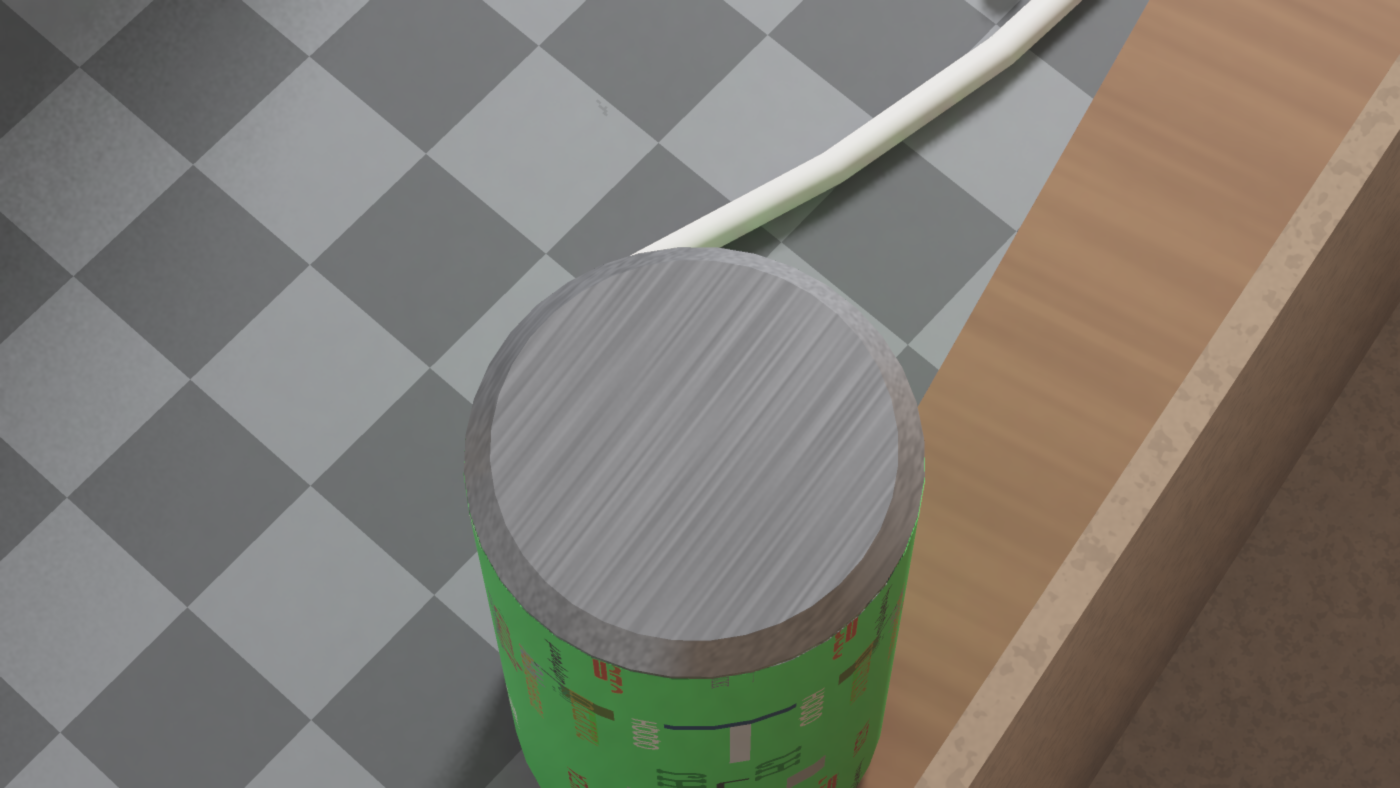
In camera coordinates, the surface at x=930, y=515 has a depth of 56.5cm.
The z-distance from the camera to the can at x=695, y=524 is 43.5cm.
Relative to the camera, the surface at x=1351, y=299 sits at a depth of 44.3cm.
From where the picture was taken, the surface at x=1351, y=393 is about 57.1cm away.
